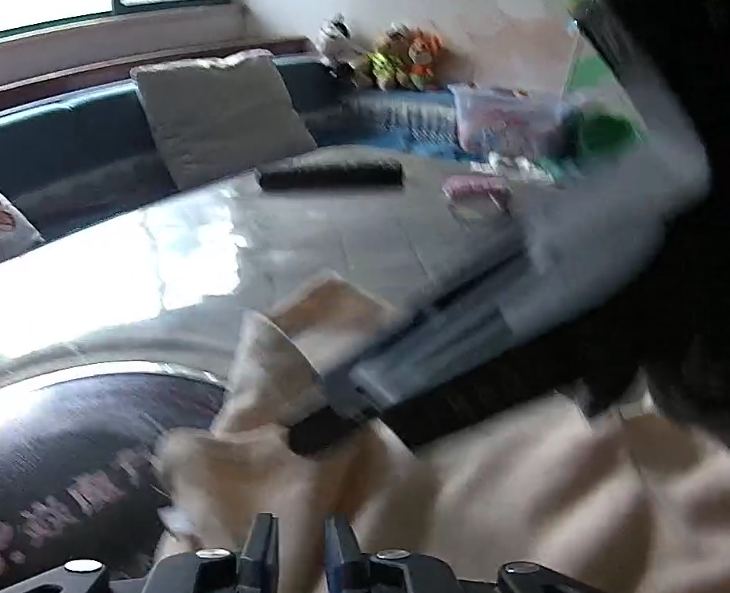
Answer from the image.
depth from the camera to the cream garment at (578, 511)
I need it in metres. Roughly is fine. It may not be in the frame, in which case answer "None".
0.2 metres
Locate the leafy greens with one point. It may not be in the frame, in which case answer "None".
None
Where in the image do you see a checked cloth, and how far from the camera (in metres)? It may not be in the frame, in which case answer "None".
None
